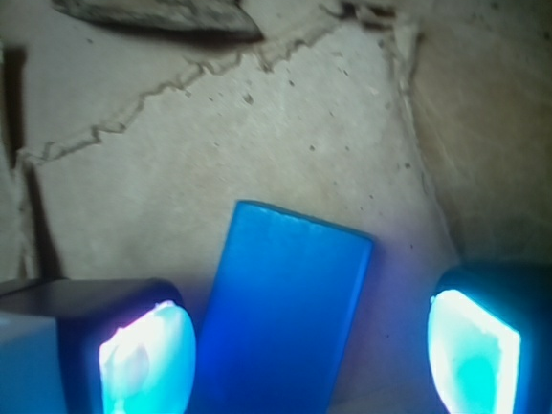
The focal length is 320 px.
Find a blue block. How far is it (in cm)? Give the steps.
Position in the image: (282, 309)
Endpoints: (208, 303), (345, 342)
Apparent size = √((345 − 208)² + (342 − 303)²) = 142 px
Physical size ≈ 3.1 cm
Depth = focal length × physical size / apparent size = 320 × 3.1 / 142 = 7.0 cm
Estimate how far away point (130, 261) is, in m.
0.083
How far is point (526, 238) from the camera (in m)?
0.065
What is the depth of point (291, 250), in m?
0.066
